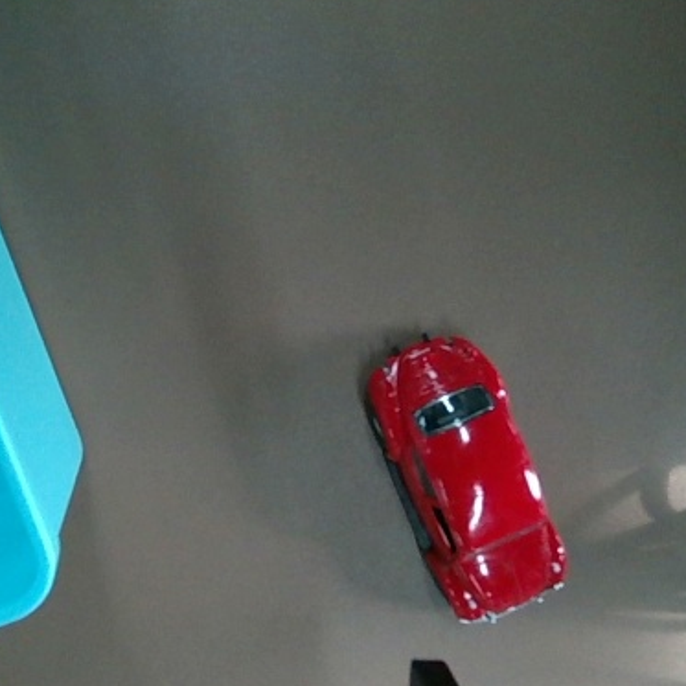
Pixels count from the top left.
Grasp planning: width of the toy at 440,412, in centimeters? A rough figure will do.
Around 5cm, I'd say.
